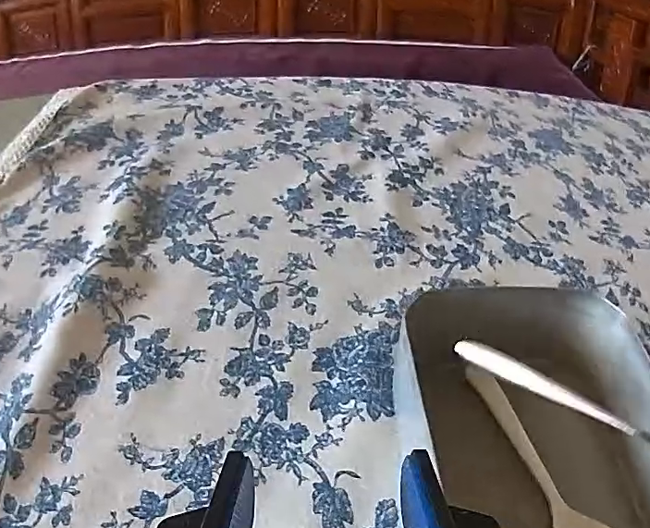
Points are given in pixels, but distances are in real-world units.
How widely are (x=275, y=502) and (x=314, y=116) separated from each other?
0.413 m

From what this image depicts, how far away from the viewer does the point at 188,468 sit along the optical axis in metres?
0.248

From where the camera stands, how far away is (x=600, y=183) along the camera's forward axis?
493 mm

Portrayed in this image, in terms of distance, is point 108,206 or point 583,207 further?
point 583,207

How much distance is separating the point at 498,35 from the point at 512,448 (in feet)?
3.912

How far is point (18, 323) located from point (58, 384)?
2.65 inches

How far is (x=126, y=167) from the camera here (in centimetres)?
47.5

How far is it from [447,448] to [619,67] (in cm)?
100.6

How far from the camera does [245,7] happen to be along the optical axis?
118.8 cm

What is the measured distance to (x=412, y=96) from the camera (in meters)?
0.625

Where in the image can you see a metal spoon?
[570,399]

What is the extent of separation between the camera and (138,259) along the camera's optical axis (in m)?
0.367

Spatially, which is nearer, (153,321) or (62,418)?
(62,418)

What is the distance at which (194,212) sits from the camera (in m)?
0.419

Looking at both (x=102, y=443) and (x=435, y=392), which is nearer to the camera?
(x=102, y=443)

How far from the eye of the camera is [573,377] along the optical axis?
29.2 centimetres

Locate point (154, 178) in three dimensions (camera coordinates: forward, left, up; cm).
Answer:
(45.7, 14.1, 7.3)

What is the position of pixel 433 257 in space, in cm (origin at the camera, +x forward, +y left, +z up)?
(38.1, -7.3, 0.5)
